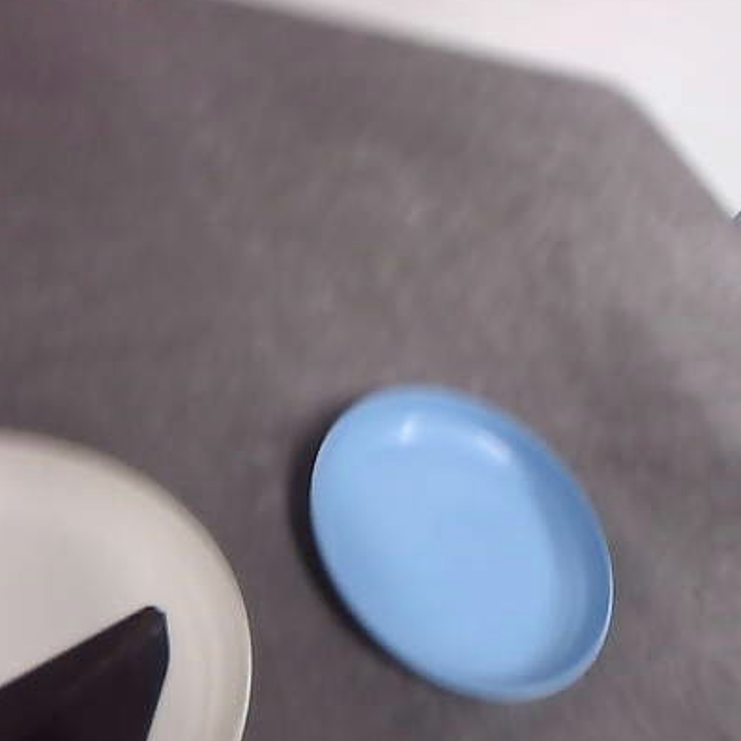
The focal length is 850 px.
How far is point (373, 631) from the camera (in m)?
0.428
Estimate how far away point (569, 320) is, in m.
0.737
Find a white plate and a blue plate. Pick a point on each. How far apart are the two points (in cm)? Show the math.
White plate: at (6, 610), depth ≈ 35.8 cm
Blue plate: at (463, 539), depth ≈ 50.8 cm
Gap in the image plane ≈ 18.7 cm
Depth gap = 50.8 - 35.8 = 15.0 cm
Total distance = √(gap in the image plane² + depth gap²) = √(18.7² + 15.0²) = 24.0 cm
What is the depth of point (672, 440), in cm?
71.4
